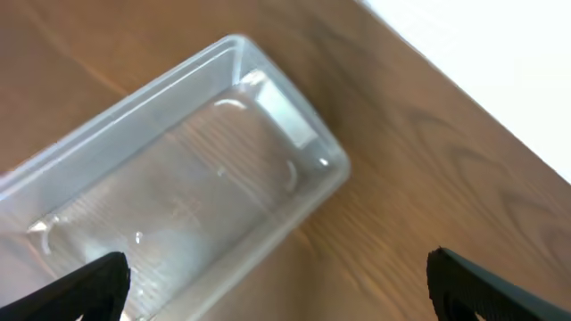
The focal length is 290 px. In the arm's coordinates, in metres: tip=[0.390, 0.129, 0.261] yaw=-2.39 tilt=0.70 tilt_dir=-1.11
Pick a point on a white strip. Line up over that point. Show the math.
White strip: pixel (500, 53)
Where the gripper would land: (233, 232)
Error right in the picture: about 0.330 m
Error up in the picture: about 0.233 m
Picture right, in the arm's axes = (cos(yaw), sin(yaw)) = (cos(-2.39), sin(-2.39)) = (-0.731, -0.683)
Picture up, in the arm's axes = (-sin(yaw), cos(yaw)) = (0.683, -0.731)
Move = error right * picture right + error up * picture up = 0.330 * (-0.731, -0.683) + 0.233 * (0.683, -0.731) = (-0.082, -0.396) m
New position = tip + move = (0.390, 0.129) + (-0.082, -0.396) = (0.308, -0.267) m
Length of the move = sqrt((-0.082)^2 + (-0.396)^2) = 0.404 m
Lined up before moving (within 0.02 m)? 0.404 >= 0.02, so no
